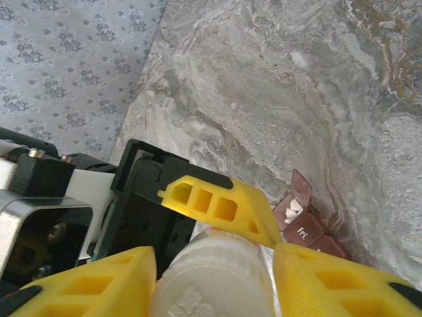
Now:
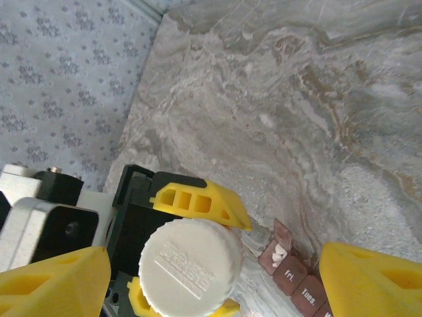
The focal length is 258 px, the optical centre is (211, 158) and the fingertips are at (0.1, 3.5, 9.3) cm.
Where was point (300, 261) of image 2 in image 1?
[317, 219]
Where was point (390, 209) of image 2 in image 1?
out of view
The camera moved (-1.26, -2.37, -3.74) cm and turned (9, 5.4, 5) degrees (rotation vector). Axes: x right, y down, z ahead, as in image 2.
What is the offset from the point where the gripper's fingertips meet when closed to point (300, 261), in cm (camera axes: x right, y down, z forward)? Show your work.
In image 1: (317, 219)
Lens distortion: small
Without the rotation = (317, 219) rotated by (-9, -5.4, -5) degrees = (300, 252)
Disparity in y = 252 - 261 = -9 px, too small to triangulate
Estimated depth ≈ 29.5 cm
Right of the camera = (x - centre x) × depth / focal length = (300 - 211) × 29.5 / 258 = 10.2 cm
Down from the camera = (y - centre y) × depth / focal length = (261 - 158) × 29.5 / 258 = 11.8 cm
From the fingertips = (right, down, depth) - fingertips = (10.2, 11.8, 29.5) - (0.1, 3.5, 9.3) = (10.1, 8.3, 20.2) cm
Between the fingers? no
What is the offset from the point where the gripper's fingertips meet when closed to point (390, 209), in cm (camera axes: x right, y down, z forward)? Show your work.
In image 1: out of view, so can't triangulate
Estimated depth ≈ 26.3 cm
Right of the camera ≈ 18.4 cm
Down from the camera ≈ 5.2 cm
From the fingertips = (right, down, depth) - fingertips = (18.4, 5.2, 26.3) - (0.1, 3.5, 9.3) = (18.3, 1.7, 17.0) cm
Between the fingers? no
